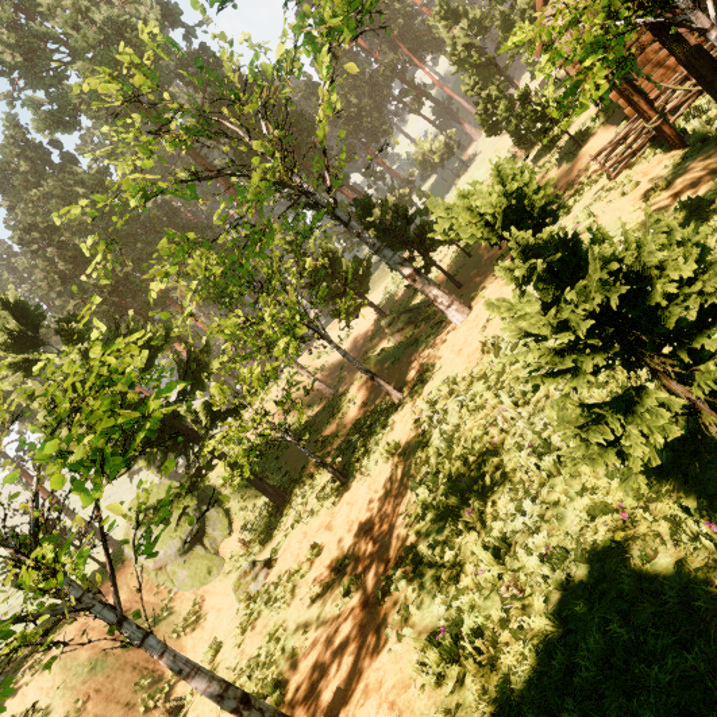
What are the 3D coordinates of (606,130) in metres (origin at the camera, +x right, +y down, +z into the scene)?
(9.81, -9.00, 16.33)

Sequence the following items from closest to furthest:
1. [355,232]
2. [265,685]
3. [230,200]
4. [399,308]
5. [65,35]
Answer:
[265,685] → [230,200] → [355,232] → [399,308] → [65,35]

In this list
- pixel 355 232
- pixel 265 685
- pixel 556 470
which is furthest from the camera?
pixel 355 232

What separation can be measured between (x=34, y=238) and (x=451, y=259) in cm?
3439

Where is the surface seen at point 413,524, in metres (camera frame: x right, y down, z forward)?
(1.18, 3.45, 9.10)

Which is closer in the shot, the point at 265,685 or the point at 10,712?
the point at 265,685

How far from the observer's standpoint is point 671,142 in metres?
10.0

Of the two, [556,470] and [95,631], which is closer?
[556,470]

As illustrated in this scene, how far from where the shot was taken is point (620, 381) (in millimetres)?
5973

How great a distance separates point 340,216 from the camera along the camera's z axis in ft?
47.5

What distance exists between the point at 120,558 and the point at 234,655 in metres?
14.1

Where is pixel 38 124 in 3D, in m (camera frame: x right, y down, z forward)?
(-27.62, -20.28, 37.75)

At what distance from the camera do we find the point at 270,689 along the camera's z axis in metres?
8.37

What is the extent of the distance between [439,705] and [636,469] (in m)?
3.77

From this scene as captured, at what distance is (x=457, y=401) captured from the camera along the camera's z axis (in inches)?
425

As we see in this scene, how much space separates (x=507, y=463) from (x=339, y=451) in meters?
10.8

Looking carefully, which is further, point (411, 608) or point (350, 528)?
point (350, 528)

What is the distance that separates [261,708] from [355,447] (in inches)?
387

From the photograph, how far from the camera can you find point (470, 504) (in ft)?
23.6

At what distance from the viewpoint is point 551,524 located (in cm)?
543

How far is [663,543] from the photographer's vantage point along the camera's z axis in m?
3.98

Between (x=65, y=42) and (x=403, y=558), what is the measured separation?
55.8 metres

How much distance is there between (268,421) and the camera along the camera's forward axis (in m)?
13.9
